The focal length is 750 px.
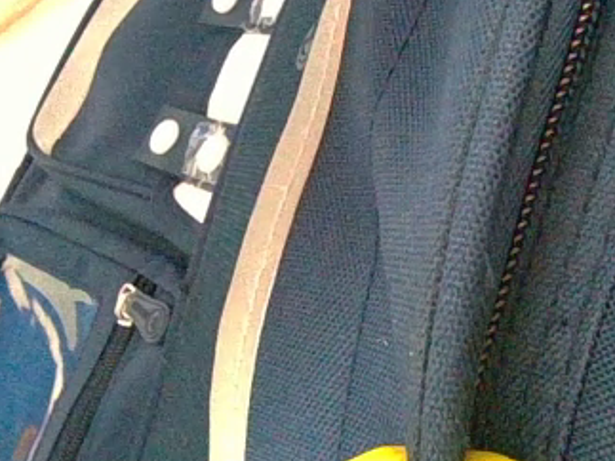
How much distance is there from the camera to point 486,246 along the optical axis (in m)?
0.082

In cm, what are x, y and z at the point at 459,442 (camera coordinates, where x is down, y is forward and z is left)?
(2.3, 8.0, -1.6)

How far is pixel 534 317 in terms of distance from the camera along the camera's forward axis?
8.6cm

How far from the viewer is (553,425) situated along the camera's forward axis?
0.083 m

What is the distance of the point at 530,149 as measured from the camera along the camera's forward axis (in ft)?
0.278

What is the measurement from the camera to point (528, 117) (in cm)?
8.5

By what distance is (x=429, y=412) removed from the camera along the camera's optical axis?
8.1 centimetres

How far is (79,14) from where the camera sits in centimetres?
46.6

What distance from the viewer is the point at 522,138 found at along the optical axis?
84 millimetres

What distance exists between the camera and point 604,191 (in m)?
0.085
